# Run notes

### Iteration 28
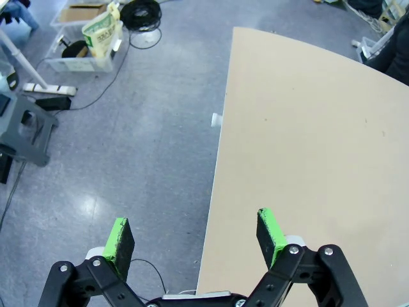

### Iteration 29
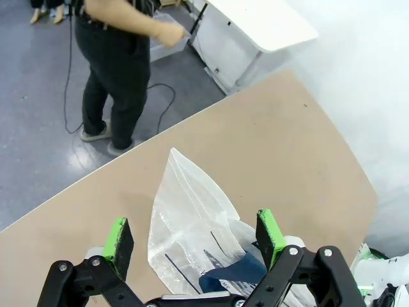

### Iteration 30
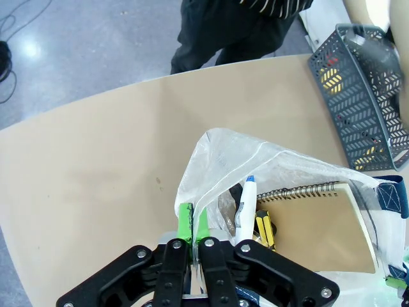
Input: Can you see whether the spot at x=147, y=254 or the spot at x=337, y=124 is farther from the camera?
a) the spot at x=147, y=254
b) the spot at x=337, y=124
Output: b) the spot at x=337, y=124
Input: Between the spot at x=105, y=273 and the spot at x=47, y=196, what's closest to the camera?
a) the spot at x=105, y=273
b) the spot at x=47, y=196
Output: a) the spot at x=105, y=273
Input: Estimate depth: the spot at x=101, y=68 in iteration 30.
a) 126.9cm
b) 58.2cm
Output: a) 126.9cm
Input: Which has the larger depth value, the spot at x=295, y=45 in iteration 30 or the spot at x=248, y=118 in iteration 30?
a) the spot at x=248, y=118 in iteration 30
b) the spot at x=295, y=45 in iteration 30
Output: b) the spot at x=295, y=45 in iteration 30
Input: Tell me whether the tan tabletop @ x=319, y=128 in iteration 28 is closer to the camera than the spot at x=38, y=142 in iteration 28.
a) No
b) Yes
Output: b) Yes
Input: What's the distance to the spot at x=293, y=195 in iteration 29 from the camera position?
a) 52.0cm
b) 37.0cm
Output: a) 52.0cm
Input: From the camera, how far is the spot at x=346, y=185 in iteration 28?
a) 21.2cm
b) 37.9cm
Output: b) 37.9cm
